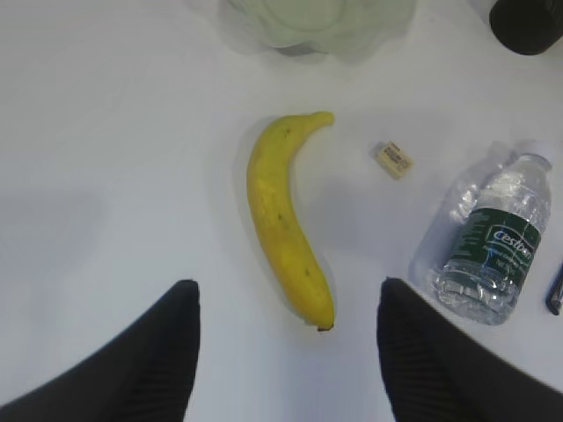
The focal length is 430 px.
Q: When the yellow banana is pulled away from the bottle at (479,281), which side of the yellow banana goes last, left or right? Return JSON.
A: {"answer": "right"}
Q: Explaining to a person looking back at the camera: is the yellow banana on their left or right relative to the bottle at (479,281)? Return JSON.
A: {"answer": "right"}
